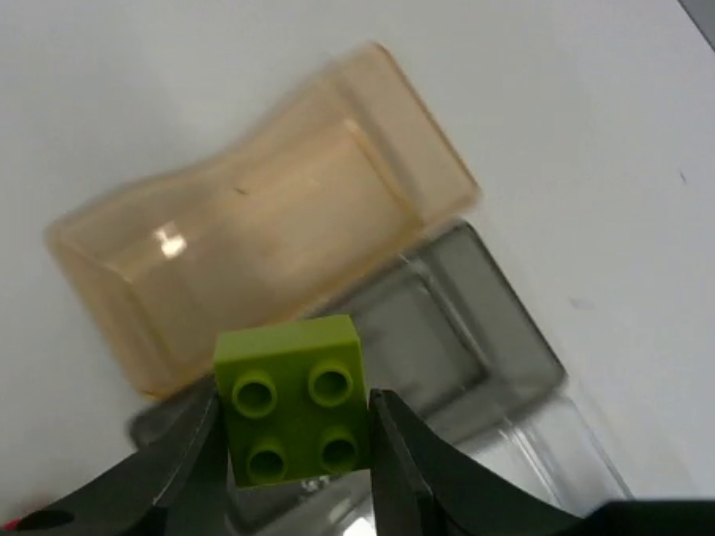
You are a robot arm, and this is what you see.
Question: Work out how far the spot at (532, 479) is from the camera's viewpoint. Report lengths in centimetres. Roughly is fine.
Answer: Approximately 31cm

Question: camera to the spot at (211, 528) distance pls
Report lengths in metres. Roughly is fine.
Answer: Approximately 0.10m

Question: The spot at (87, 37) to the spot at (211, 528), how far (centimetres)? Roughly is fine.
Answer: Approximately 29cm

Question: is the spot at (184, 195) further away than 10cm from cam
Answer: Yep

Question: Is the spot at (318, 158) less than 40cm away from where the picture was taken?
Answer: Yep

